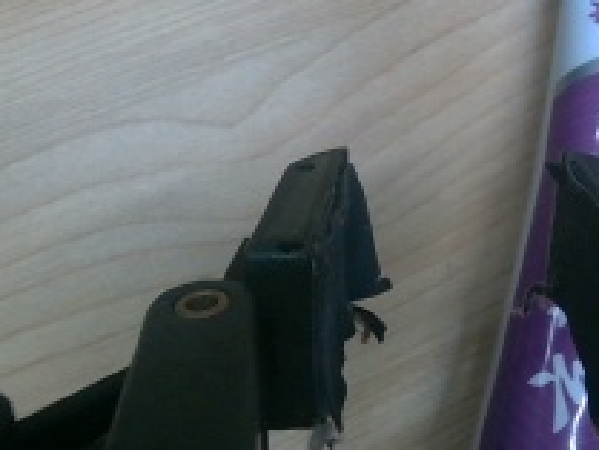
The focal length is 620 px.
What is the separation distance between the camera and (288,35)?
0.165m

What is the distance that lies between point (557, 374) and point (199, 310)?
0.267 ft

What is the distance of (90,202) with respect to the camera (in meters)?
0.166

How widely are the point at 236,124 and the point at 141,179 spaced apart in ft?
0.090

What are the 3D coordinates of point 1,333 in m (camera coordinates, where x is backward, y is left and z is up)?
(-0.164, 0.071, -0.026)

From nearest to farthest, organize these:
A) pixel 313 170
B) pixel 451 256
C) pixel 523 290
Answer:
pixel 313 170 → pixel 523 290 → pixel 451 256

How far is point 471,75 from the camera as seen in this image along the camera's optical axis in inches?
6.24

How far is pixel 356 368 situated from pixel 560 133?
74 millimetres

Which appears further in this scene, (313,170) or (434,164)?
(434,164)

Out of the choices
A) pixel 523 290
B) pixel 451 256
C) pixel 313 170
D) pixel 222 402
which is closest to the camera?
pixel 222 402

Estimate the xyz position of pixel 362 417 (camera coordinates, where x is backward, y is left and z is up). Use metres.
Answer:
(-0.152, -0.016, -0.046)

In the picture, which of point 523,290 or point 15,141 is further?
point 15,141

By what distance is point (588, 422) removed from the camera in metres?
0.120

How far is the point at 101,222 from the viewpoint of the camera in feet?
0.541

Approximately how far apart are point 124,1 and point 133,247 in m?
0.066

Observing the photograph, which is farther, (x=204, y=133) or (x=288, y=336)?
(x=204, y=133)

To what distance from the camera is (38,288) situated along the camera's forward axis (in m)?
0.165

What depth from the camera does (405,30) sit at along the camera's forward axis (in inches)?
6.38

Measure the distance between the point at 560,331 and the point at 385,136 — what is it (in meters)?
0.066

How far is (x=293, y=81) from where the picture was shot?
16.4 centimetres

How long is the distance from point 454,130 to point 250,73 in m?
0.055

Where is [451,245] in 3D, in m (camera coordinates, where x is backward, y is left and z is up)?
(-0.154, -0.038, -0.005)

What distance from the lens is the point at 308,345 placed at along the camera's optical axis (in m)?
0.078
